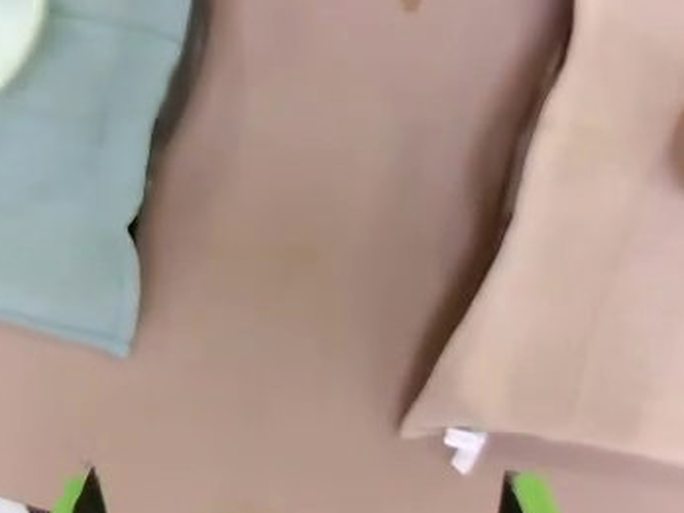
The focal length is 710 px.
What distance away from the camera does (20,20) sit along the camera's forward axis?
0.283 meters

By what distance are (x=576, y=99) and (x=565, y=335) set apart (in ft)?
0.423

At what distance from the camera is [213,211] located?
0.368m

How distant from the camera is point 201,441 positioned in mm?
408

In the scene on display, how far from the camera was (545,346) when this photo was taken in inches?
15.02

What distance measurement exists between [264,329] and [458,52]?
0.181 m

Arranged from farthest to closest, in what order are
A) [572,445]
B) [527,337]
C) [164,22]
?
1. [572,445]
2. [527,337]
3. [164,22]

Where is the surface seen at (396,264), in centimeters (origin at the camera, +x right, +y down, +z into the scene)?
(2.9, 0.4, 38.1)

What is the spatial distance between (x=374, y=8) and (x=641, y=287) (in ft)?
0.695

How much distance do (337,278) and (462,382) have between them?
0.288ft

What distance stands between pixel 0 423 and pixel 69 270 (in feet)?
0.419

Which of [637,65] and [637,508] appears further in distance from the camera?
[637,508]

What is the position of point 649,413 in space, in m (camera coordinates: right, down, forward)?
(0.187, 0.092, 0.397)

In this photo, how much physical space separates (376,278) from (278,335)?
0.063 meters

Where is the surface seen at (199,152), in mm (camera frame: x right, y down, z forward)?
(-73, -54, 359)

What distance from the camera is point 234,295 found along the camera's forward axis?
38.2 centimetres

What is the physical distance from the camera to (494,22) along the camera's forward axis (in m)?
0.346

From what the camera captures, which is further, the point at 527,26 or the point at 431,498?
the point at 431,498

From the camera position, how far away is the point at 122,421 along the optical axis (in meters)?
0.402

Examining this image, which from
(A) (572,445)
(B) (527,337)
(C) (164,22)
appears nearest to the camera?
(C) (164,22)

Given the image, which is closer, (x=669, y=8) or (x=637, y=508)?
(x=669, y=8)

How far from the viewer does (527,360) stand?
0.381m

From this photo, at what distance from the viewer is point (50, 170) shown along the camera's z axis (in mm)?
349
